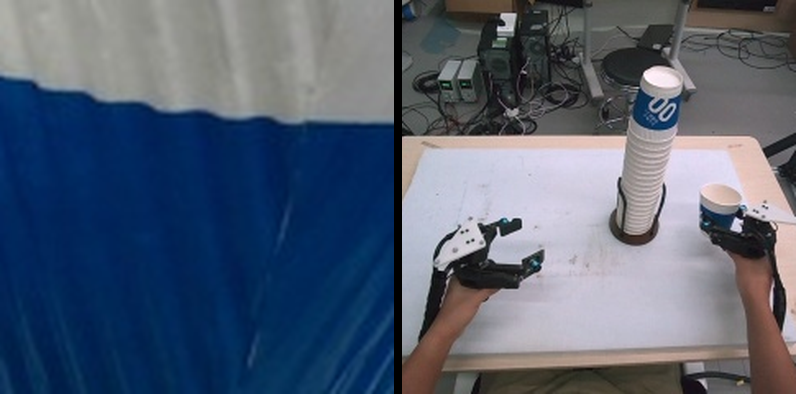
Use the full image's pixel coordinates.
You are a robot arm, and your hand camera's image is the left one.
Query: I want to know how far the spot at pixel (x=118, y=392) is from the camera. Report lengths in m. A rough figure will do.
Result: 0.07 meters.
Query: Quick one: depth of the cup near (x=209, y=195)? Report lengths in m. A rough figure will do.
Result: 0.06 meters.
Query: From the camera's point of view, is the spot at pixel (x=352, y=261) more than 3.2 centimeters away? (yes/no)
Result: Yes.
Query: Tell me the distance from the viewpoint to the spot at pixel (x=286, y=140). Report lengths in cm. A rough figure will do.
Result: 6 centimeters.
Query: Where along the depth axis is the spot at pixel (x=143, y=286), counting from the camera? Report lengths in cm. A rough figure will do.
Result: 6 centimeters.
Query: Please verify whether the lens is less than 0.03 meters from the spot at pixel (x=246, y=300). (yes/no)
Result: No.
